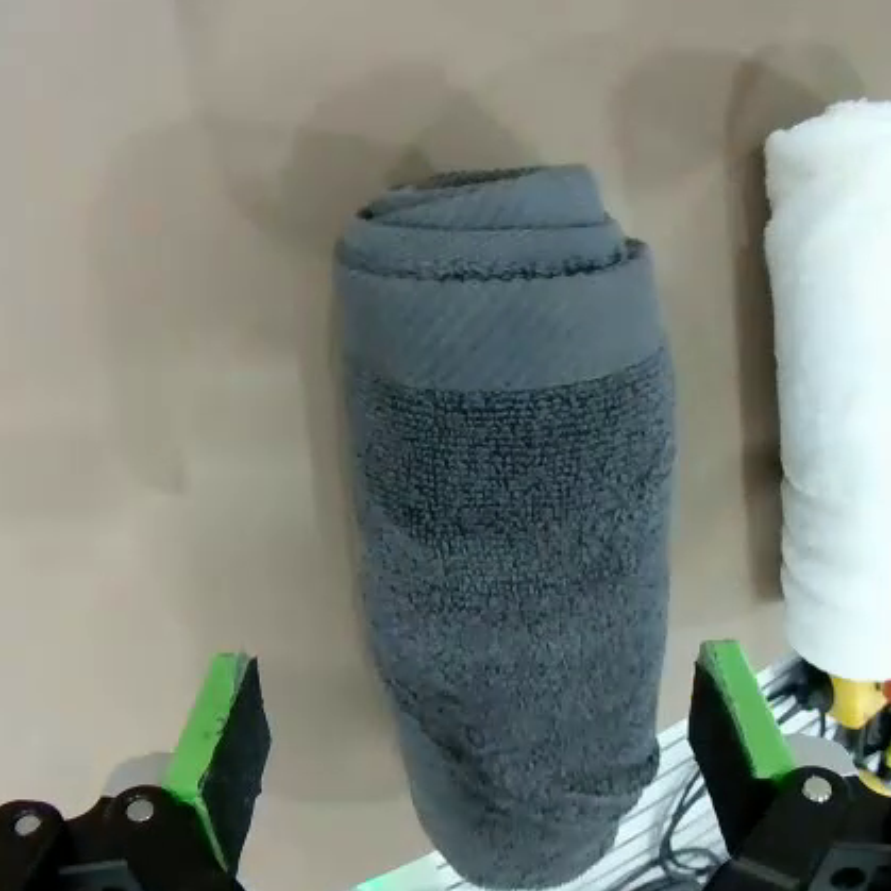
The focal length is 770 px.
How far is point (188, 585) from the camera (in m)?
0.205
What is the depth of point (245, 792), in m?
0.126
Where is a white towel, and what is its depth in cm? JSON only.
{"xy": [883, 377], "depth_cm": 22.2}
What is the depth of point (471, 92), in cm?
19.6
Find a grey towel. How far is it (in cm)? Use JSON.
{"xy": [511, 507], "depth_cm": 15.6}
